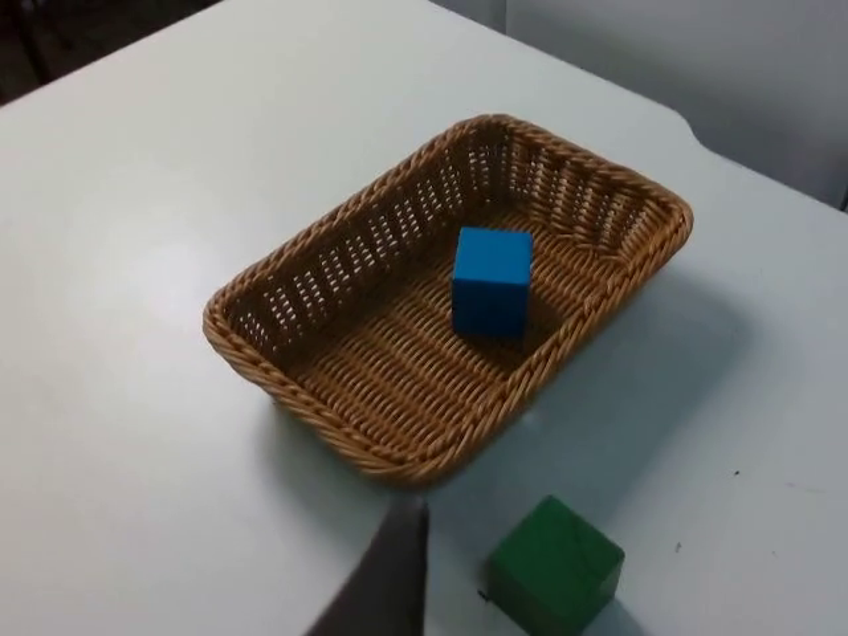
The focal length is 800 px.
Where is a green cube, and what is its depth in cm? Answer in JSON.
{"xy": [555, 569], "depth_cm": 40.0}
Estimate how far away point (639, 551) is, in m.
0.459
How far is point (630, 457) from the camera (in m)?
0.500
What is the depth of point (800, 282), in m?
0.592
